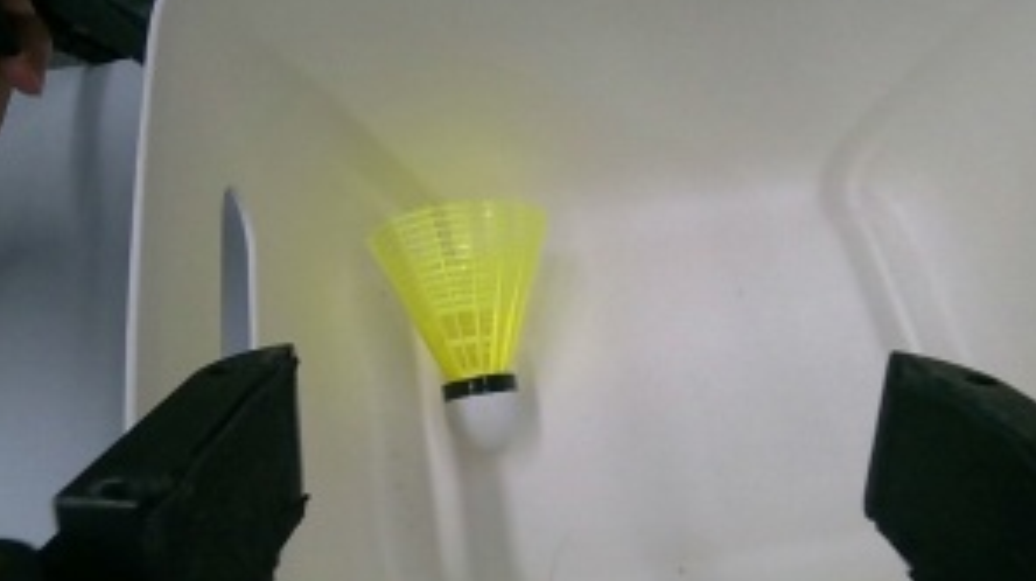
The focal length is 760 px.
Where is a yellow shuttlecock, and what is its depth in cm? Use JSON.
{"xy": [463, 306], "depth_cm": 25.4}
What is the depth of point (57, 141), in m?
0.336
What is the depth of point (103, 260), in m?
0.313
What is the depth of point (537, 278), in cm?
30.2
